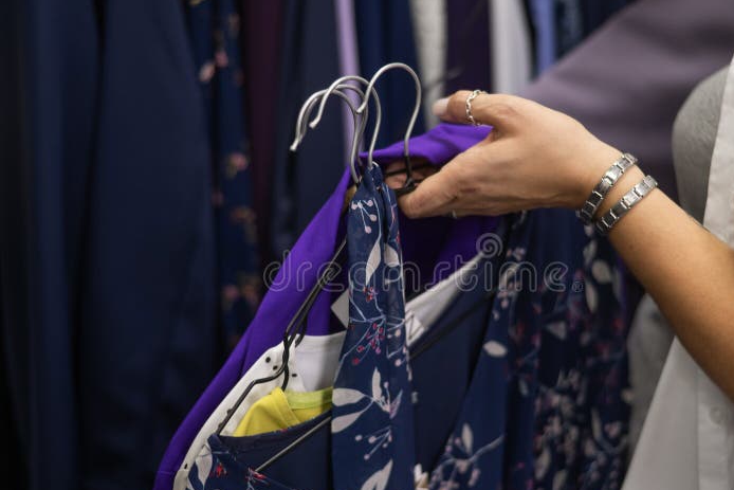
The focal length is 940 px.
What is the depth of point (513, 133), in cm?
66.8
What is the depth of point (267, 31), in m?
0.88
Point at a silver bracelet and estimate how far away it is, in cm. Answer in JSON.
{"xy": [605, 186], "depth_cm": 66.5}
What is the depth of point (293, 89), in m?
0.89
